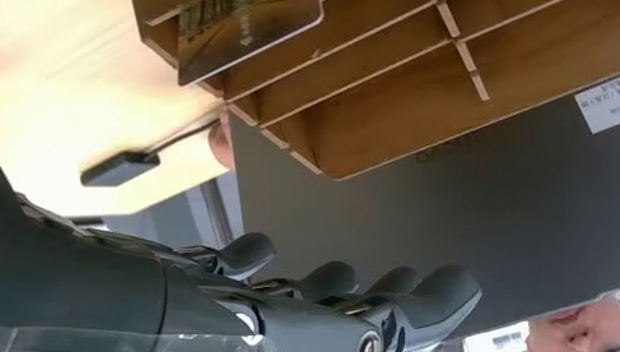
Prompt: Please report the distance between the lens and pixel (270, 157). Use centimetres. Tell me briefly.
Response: Roughly 46.2 centimeters from the viewpoint.

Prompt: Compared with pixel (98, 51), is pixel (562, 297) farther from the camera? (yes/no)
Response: no

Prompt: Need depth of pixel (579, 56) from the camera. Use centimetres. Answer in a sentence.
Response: It's roughly 26.9 centimeters from the lens.

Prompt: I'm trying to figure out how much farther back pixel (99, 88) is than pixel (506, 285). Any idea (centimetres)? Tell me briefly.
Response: 8.8 centimeters.

